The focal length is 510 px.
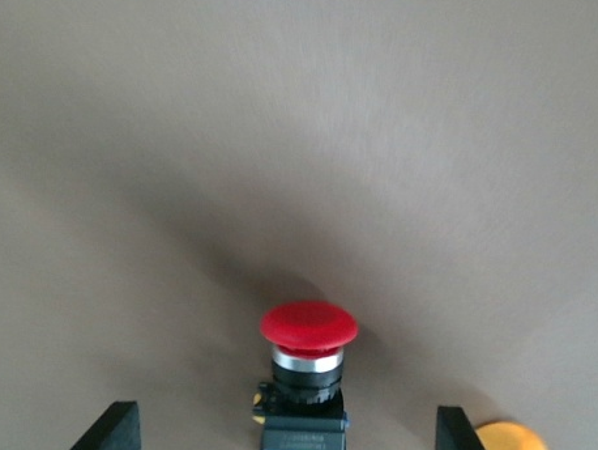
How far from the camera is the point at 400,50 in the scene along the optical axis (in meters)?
0.200

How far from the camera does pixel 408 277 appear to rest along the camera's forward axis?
0.696 ft

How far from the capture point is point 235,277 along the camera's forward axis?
214mm

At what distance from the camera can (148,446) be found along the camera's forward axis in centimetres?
22.5

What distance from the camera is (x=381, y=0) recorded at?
0.647 feet

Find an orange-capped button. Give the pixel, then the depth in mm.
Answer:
(512, 446), 203 mm

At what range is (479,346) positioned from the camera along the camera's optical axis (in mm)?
215

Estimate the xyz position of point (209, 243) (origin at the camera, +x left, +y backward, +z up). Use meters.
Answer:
(0.037, -0.212, -0.008)

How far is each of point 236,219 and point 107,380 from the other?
0.297 feet

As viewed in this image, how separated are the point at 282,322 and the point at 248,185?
2.27 inches

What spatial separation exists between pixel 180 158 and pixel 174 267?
0.045 metres

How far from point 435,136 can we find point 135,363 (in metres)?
0.159

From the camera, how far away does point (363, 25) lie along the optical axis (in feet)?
0.652

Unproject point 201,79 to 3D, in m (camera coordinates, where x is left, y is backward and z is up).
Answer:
(0.038, -0.203, 0.058)

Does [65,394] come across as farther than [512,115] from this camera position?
Yes

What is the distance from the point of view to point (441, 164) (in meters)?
0.205
